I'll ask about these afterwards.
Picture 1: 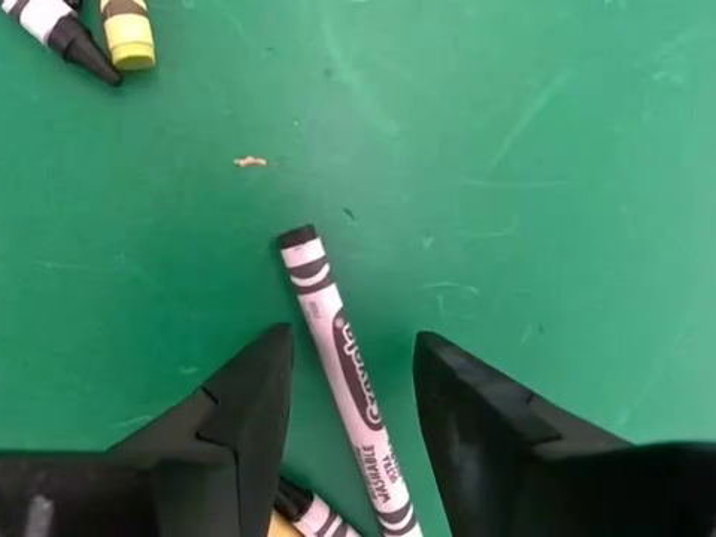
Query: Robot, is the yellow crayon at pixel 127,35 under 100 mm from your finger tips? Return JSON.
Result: {"result": true}
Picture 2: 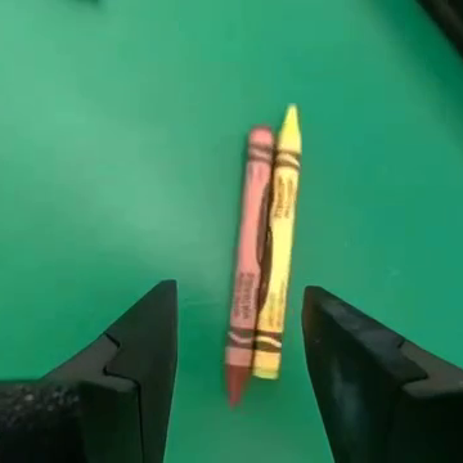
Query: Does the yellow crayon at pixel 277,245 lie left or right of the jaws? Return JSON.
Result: {"result": "right"}
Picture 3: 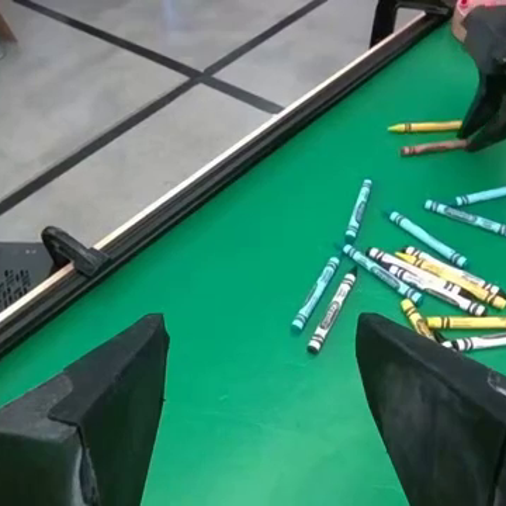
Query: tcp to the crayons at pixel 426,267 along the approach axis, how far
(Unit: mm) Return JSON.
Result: {"result_mm": 259}
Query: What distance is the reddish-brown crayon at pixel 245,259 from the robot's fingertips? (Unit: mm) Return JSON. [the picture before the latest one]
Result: {"result_mm": 17}
